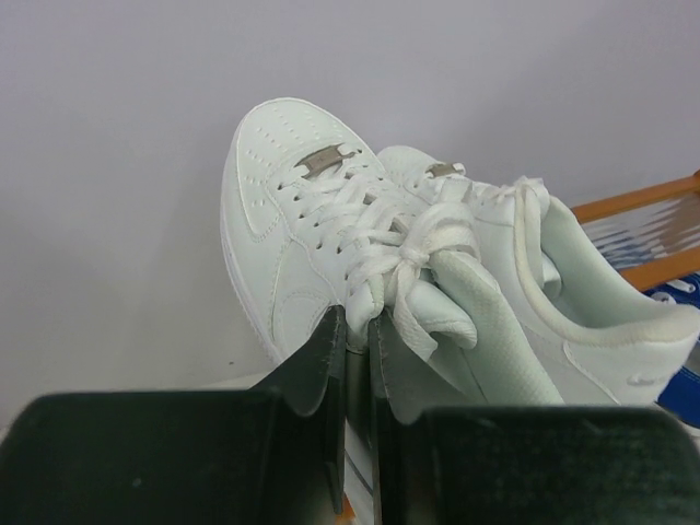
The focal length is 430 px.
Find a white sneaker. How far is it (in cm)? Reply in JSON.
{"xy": [610, 345], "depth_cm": 18.4}
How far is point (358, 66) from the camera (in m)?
0.338
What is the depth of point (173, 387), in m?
0.565
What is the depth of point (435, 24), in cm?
33.3
